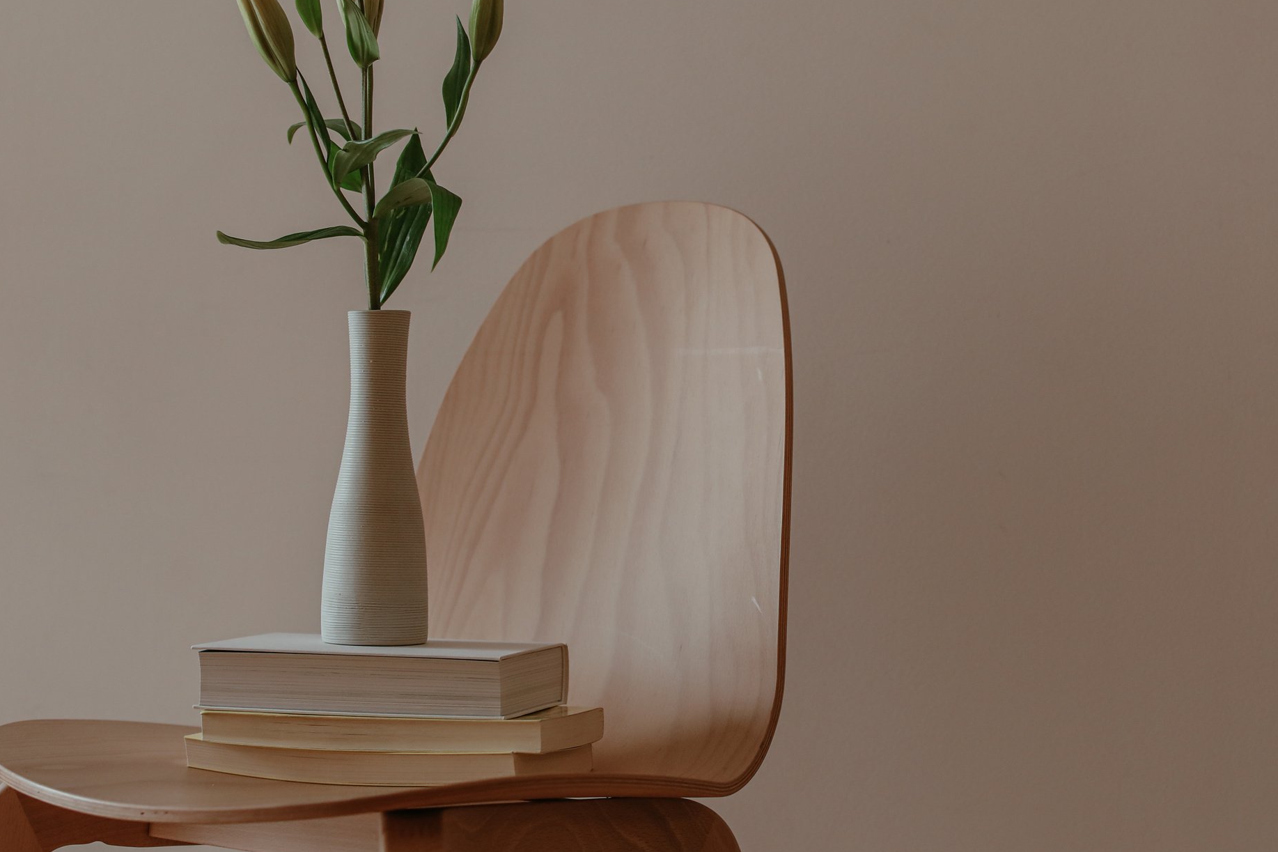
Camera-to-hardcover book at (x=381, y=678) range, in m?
1.14 m
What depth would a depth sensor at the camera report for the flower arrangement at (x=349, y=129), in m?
1.27 m
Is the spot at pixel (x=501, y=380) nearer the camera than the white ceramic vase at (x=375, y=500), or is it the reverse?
The white ceramic vase at (x=375, y=500)
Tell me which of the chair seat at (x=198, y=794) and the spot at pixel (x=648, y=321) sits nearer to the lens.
The chair seat at (x=198, y=794)
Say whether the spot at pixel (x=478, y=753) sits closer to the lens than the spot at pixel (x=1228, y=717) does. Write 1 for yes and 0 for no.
1
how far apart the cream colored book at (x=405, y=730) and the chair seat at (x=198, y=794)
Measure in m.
0.13 m
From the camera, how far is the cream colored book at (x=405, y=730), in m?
1.13 m
